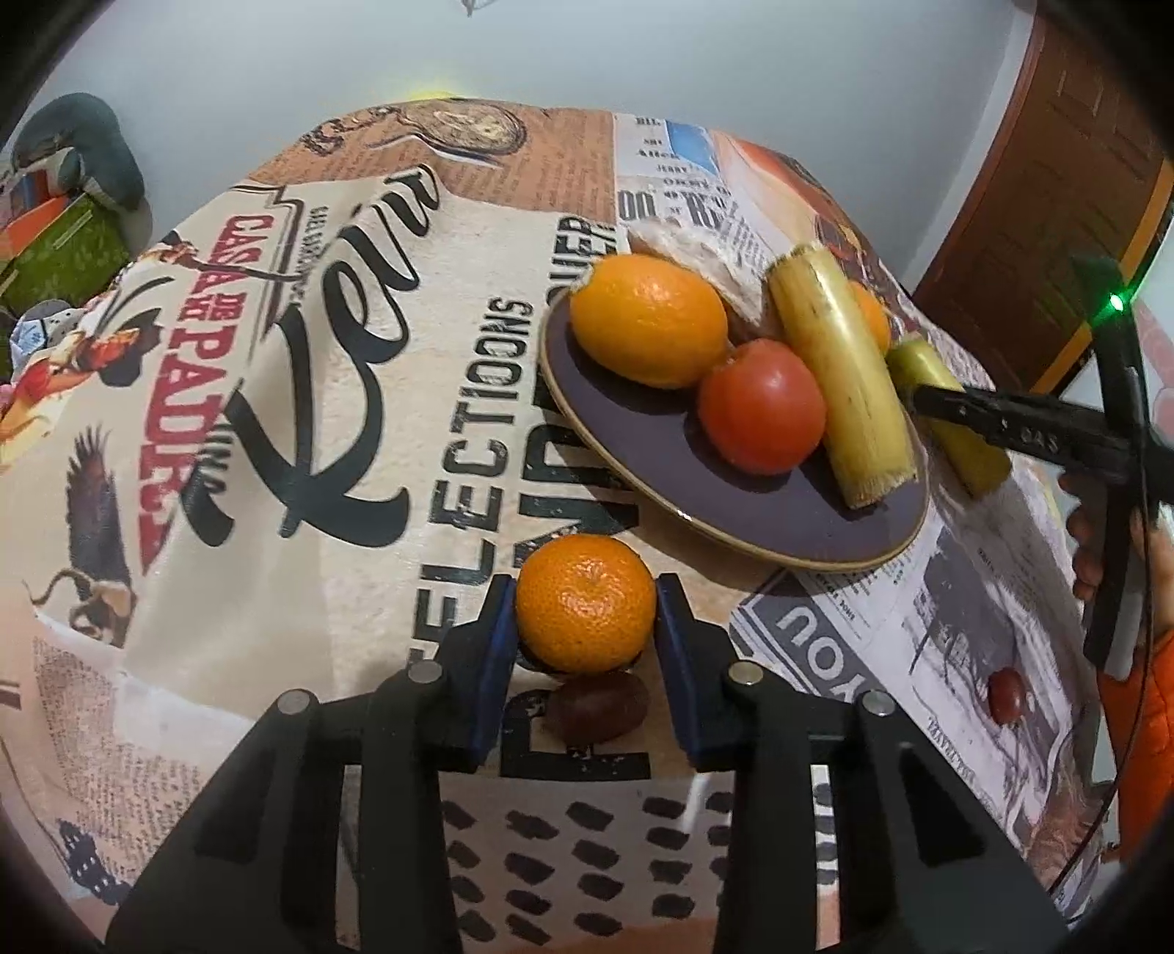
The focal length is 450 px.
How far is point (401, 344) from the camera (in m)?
0.184
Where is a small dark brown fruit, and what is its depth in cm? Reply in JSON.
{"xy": [588, 710], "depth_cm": 10.0}
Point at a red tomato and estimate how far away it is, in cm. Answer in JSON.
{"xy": [760, 405], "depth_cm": 14.2}
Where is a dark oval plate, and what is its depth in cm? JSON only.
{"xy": [792, 518], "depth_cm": 15.6}
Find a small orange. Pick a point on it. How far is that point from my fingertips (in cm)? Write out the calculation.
Where the fingertips would meet: pixel (587, 590), depth ≈ 13.1 cm
Small orange: pixel (585, 604), depth ≈ 10.0 cm
Ahead = object depth - fingertip depth = 10.0 - 13.1 = -3.1 cm
Right of the fingertips ≈ 0.0 cm
Down from the fingertips ≈ -0.5 cm
Distance = √(ahead² + right² + down²) = √((-3.1)² + 0.0² + (-0.5)²) = 3.1 cm
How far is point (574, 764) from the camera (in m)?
0.104
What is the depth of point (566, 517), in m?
0.150
